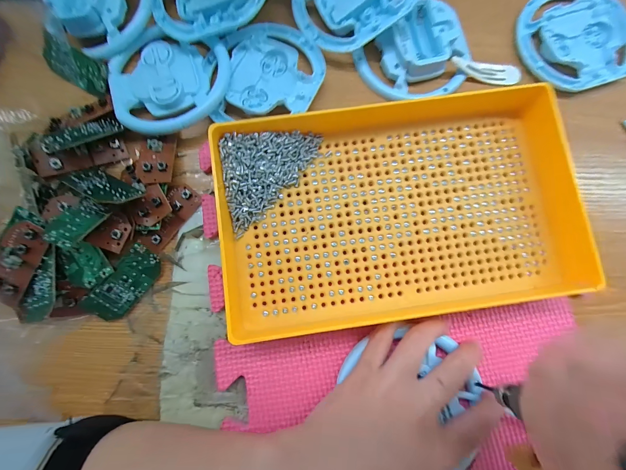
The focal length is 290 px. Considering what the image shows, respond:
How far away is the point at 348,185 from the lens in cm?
22.4

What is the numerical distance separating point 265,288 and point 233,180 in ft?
0.266

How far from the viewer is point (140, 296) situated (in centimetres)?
22.6

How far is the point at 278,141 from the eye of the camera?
215 mm

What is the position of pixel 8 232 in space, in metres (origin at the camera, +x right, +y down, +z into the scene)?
(-0.219, -0.002, 0.210)

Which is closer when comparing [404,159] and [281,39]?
[404,159]

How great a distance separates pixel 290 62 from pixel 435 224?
6.97 inches

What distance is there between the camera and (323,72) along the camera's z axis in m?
0.246

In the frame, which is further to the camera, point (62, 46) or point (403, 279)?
point (62, 46)

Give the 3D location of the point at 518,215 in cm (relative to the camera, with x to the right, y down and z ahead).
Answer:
(15.7, -1.5, 22.3)

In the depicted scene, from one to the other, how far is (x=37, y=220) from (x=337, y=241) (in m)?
0.219

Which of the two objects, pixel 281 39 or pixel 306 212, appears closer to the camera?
pixel 306 212

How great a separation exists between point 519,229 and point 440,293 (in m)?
0.079

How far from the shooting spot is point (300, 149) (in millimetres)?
220

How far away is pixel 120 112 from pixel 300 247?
0.596ft

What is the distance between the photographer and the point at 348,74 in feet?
0.873

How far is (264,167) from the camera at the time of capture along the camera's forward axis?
213mm

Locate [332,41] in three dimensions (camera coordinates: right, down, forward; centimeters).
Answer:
(1.6, -16.5, 24.8)

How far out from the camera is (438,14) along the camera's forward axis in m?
0.246

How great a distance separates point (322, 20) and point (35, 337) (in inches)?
13.12

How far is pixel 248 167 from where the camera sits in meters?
0.211
